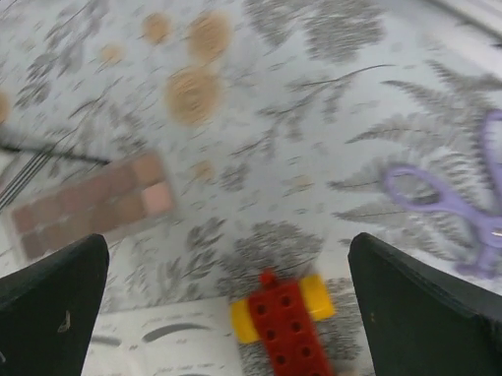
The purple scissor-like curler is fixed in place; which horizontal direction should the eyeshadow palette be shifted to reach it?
right
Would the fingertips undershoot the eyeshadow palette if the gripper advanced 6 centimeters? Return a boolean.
true
